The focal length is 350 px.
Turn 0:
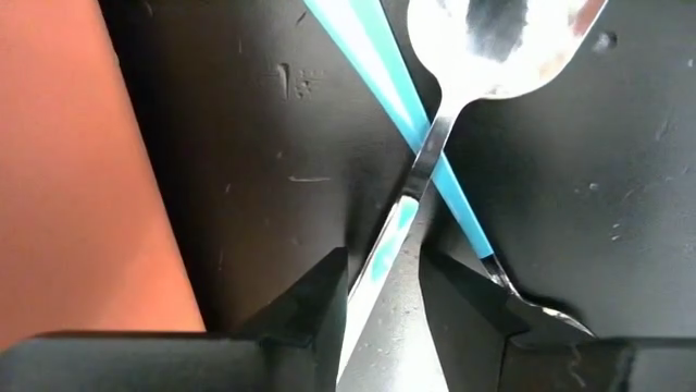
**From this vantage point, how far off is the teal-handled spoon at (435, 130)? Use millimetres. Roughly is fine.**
95 millimeters

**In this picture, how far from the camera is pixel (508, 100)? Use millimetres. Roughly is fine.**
91 millimeters

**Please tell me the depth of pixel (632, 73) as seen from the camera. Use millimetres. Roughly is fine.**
83 millimeters

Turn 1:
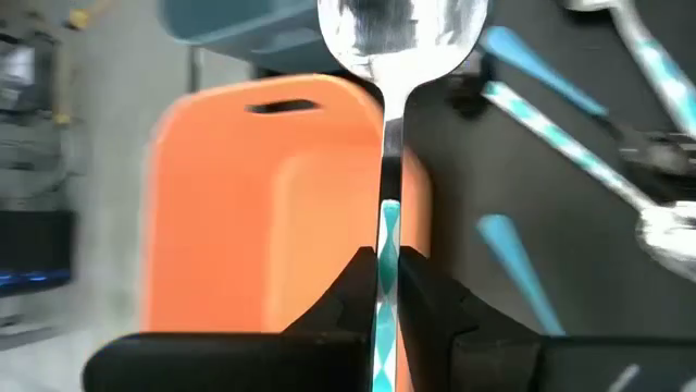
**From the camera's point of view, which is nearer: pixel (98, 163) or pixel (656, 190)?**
Pixel (656, 190)

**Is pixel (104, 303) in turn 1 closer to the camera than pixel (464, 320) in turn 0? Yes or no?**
No

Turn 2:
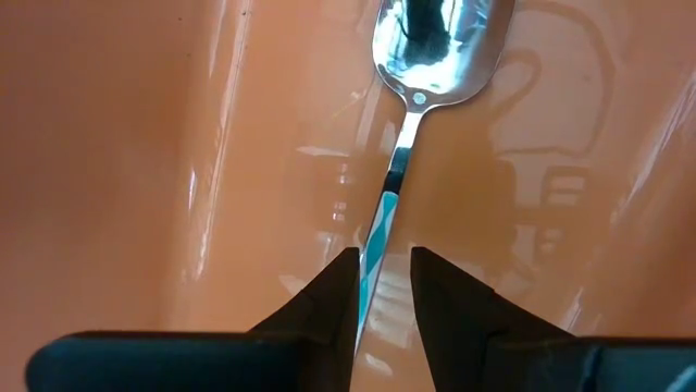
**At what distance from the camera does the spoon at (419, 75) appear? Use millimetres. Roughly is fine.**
112 millimeters

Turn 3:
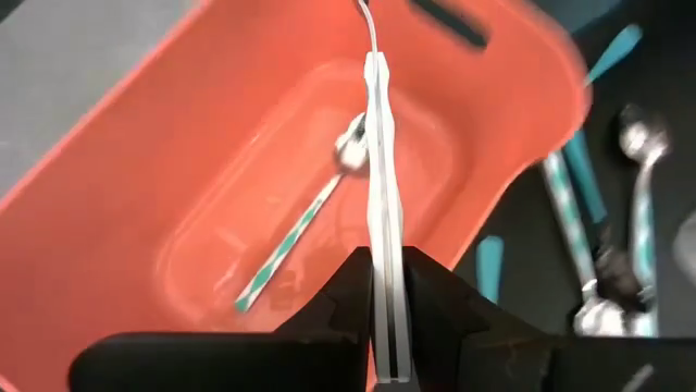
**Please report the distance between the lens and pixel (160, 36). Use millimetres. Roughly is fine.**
302 millimeters

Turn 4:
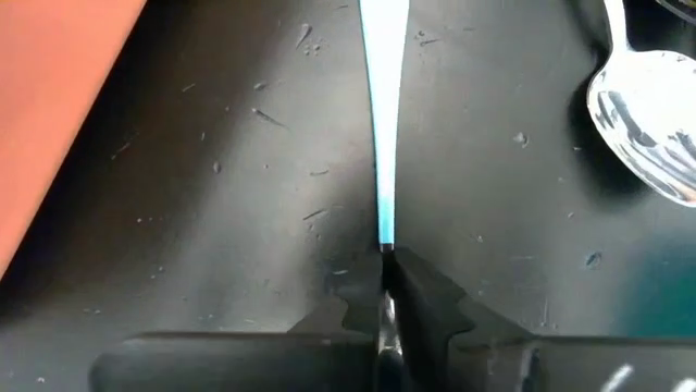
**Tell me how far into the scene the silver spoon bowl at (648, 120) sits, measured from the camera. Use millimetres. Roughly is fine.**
106 millimeters

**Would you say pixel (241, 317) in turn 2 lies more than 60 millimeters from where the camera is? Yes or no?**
Yes

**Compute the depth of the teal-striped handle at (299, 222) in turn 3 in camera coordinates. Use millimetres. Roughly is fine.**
276 millimeters

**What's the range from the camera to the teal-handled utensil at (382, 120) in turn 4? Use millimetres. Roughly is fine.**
118 millimeters

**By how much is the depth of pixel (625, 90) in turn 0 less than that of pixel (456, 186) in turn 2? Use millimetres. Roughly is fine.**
36 millimeters

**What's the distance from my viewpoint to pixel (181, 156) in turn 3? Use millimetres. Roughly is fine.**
219 millimeters

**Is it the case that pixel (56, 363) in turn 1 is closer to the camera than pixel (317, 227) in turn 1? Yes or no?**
No

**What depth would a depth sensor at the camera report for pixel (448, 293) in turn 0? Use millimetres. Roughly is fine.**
82 millimeters

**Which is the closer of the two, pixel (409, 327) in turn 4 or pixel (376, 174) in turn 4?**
Pixel (409, 327) in turn 4

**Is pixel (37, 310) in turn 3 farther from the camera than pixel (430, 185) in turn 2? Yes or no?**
Yes

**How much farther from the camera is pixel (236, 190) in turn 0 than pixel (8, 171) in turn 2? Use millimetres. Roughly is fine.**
41 millimeters

